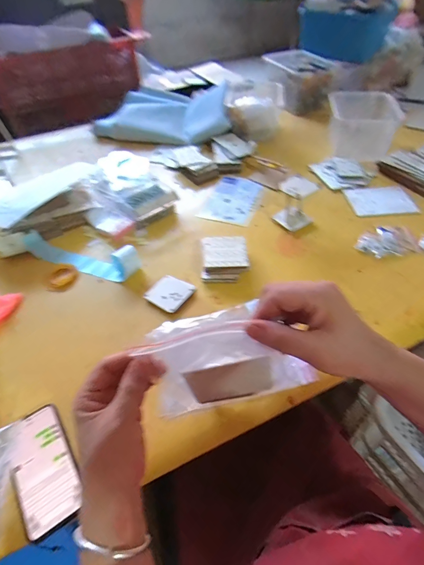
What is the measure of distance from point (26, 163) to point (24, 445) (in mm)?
903

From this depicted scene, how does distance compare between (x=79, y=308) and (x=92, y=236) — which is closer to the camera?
(x=79, y=308)

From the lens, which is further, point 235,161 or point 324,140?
point 324,140

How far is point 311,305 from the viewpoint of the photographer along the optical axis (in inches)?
10.93

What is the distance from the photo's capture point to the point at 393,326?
0.588 metres

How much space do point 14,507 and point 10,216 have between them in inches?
22.08

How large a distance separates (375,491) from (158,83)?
9.037 ft

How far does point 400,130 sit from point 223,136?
66.9 cm

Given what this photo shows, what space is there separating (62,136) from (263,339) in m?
1.233

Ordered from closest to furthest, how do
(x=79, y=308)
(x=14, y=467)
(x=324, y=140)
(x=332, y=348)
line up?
(x=332, y=348)
(x=14, y=467)
(x=79, y=308)
(x=324, y=140)

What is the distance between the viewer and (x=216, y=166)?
98.6cm

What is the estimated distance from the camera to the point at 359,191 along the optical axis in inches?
34.43

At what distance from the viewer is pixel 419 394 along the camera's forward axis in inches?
11.73

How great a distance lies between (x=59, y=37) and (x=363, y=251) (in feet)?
5.394

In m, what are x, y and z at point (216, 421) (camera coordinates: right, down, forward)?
(0.007, 0.205, 0.479)

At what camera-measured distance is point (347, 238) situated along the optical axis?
0.738 m

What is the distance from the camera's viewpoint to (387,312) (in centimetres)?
59.7

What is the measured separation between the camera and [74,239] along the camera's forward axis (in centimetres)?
77.2

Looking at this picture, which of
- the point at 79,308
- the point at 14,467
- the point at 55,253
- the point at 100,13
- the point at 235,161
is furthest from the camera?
the point at 100,13

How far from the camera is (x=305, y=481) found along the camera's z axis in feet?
1.753

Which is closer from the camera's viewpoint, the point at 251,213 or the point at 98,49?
the point at 251,213

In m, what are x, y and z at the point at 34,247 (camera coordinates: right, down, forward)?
(-0.404, -0.080, 0.739)

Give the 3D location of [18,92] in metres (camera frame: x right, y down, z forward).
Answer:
(-0.921, -0.905, 1.541)
